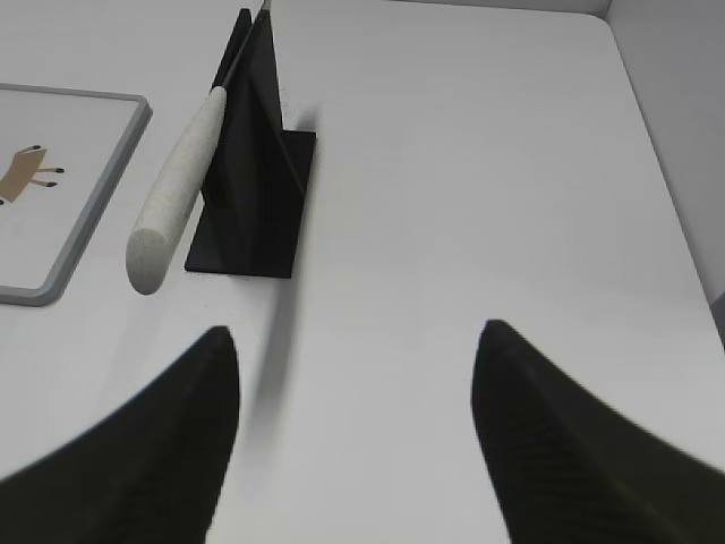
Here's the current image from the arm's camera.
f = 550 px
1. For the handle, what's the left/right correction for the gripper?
left by 8.6 cm
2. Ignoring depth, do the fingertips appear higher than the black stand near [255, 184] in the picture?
no
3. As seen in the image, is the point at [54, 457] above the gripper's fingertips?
no
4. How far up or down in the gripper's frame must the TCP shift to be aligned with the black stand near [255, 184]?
down by 5.0 cm
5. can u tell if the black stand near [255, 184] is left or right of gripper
left
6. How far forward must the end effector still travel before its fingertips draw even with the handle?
approximately 14.4 cm
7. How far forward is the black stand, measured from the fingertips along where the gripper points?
approximately 29.1 cm
